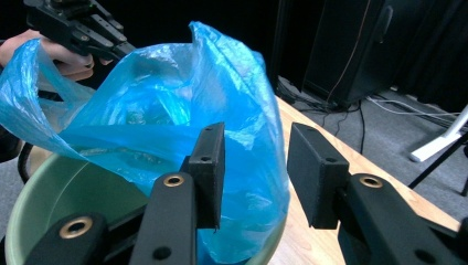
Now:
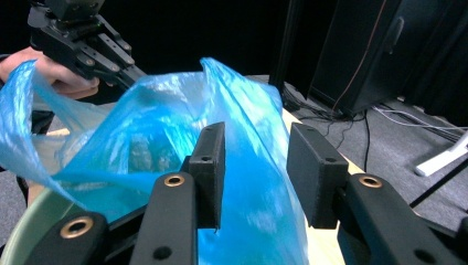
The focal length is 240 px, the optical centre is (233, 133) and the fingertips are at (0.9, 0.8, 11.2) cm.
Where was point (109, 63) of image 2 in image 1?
[103, 39]
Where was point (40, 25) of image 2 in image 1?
[35, 5]
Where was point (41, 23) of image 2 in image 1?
[36, 3]
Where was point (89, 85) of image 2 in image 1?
[85, 63]
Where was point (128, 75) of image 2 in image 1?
[121, 50]
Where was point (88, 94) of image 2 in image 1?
[84, 76]
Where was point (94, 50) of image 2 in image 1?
[88, 28]
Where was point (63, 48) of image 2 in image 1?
[58, 25]
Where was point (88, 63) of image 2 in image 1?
[83, 39]
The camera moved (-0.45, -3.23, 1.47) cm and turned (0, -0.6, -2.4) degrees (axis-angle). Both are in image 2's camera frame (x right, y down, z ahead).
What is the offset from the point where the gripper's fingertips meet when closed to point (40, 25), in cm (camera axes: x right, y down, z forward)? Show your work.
Match in image 1: (35, 5)
Lens distortion: small
Without the rotation = (35, 5) rotated by (0, 0.6, 2.4) degrees = (45, -2)
Shift in y = -2 − 25 = -27 px
Pixels from centre = -2 − 133 = -135 px
Depth = (focal length × move down − pixels from centre × move ahead) ÷ shift = (240 × (-3.23) − (-135) × 1.47) ÷ (-27) = (-775.2 − (-198.45)) ÷ (-27) = -576.75 ÷ (-27) = 21.4 cm
Right of the camera = (x − centre x) × depth ÷ focal length = (40 − 233) × 21.4 ÷ 240 = -17.2 cm
Down from the camera = (y − centre y) × depth ÷ focal length = (25 − 133) × 21.4 ÷ 240 = -9.6 cm
Offset = (right, down, depth) − fingertips = (-17.2, -9.6, 21.4) − (0.9, 0.8, 11.2) = (-18.1, -10.4, 10.2) cm
Between the fingers? no
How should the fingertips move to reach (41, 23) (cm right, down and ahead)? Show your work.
Match in image 1: (36, 3)
Lens distortion: small
Without the rotation = (36, 3) rotated by (0, 0.6, 2.4) degrees = (46, -4)
Shift in y = -4 − 23 = -27 px
Pixels from centre = -4 − 133 = -137 px
Depth = (focal length × move down − pixels from centre × move ahead) ÷ shift = (240 × (-3.23) − (-137) × 1.47) ÷ (-27) = (-775.2 − (-201.39)) ÷ (-27) = -573.81 ÷ (-27) = 21.3 cm
Right of the camera ≈ -17.2 cm
Down from the camera ≈ -9.8 cm
Offset = (right, down, depth) − fingertips = (-17.2, -9.8, 21.3) − (0.9, 0.8, 11.2) = (-18.1, -10.6, 10.1) cm
Between the fingers? no
